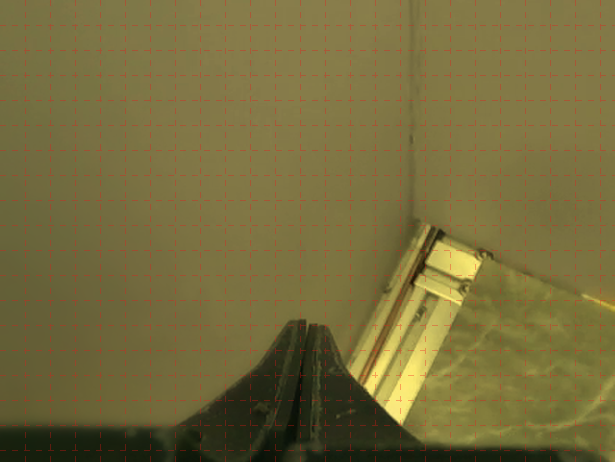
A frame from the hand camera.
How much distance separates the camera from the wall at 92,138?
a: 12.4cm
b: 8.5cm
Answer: a
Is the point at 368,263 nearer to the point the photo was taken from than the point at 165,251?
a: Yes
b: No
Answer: b
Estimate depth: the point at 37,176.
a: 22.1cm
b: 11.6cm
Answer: b
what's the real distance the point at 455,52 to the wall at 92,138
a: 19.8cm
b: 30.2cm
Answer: a
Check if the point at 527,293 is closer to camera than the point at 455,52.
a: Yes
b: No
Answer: b
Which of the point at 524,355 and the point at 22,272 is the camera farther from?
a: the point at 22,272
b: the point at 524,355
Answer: b
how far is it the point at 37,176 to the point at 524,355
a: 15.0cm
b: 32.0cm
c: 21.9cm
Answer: b
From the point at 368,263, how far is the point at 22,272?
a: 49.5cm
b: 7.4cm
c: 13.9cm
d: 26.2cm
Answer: d
